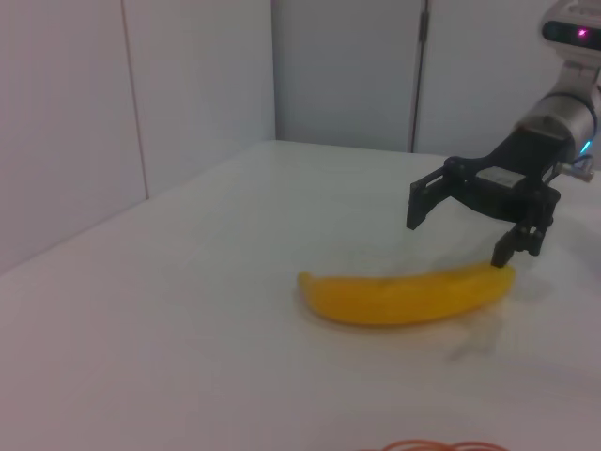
1. For this image, determine the depth of the spot at pixel [457, 256]. (in metres) Just the number.
0.564
2. I wonder if the spot at pixel [443, 416] is further away from the camera than the spot at pixel [437, 357]. Yes or no?
no
3. What distance separates the spot at pixel [358, 245] from the camera (metres)? Just the number.
0.590
4. i need the depth for the spot at pixel [368, 146]
(in metres) Just the number.
0.971
5. distance camera the spot at pixel [593, 396]
(in metres) Just the number.
0.369
6. The spot at pixel [543, 380] is how far from the camera (metres)? Just the number.
0.385
